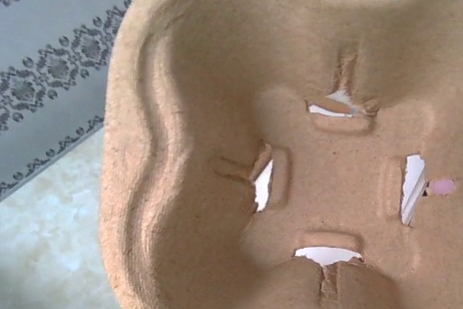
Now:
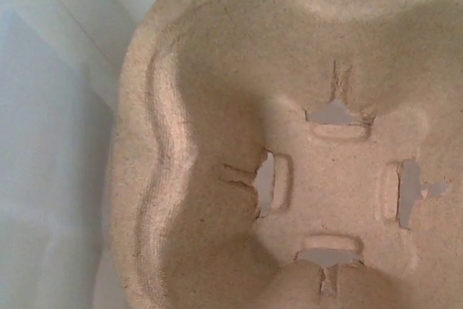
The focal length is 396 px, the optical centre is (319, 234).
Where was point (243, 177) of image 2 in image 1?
moved
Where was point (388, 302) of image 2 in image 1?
moved
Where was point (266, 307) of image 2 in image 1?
moved
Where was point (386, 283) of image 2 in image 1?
moved
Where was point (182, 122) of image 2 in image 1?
moved
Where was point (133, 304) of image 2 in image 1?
moved
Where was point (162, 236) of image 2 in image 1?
moved
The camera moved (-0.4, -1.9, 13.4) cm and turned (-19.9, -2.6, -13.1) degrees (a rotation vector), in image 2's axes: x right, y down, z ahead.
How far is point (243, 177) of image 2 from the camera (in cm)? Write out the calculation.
Match in image 1: it moved, so can't triangulate
Estimated depth ~ 11.4 cm
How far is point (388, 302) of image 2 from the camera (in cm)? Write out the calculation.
Match in image 1: it moved, so can't triangulate
Estimated depth ~ 10.6 cm
